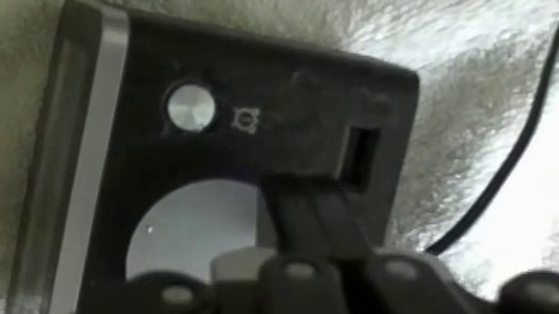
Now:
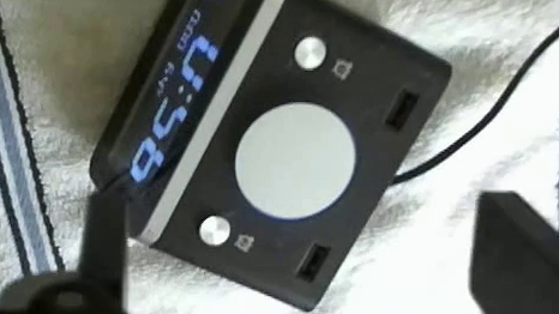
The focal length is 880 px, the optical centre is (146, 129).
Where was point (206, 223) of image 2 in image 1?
out of view
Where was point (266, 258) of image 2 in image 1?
out of view
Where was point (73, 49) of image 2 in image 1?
out of view
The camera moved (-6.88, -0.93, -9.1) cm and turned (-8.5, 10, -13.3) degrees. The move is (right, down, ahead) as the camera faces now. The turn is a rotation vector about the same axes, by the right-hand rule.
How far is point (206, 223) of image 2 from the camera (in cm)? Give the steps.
Same point in image 1: out of view, so can't triangulate
Depth ≈ 28.3 cm
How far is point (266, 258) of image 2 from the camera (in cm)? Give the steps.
Same point in image 1: out of view, so can't triangulate
Depth ≈ 28.8 cm
